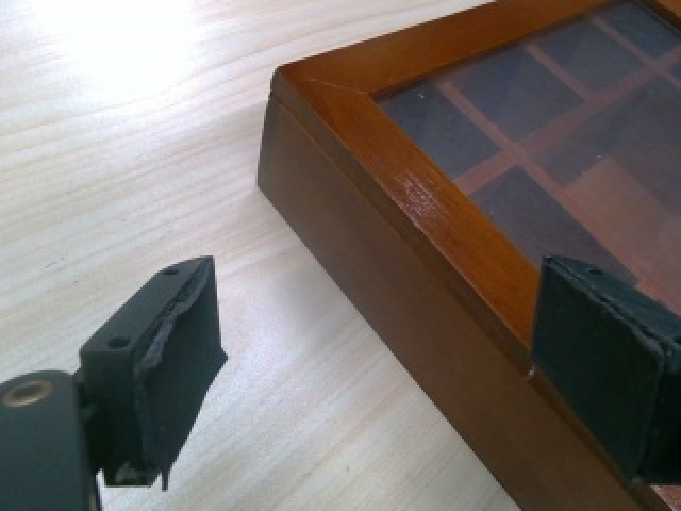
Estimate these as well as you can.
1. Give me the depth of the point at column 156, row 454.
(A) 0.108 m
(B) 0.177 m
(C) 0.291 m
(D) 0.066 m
D
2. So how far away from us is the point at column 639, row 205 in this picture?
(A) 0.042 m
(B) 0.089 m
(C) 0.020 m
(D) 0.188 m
D
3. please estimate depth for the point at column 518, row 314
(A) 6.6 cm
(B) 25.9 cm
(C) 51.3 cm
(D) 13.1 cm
D
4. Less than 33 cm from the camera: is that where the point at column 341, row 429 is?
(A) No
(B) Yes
B
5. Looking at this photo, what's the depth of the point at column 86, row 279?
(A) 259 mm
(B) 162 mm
B
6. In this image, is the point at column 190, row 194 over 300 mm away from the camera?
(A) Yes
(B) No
B
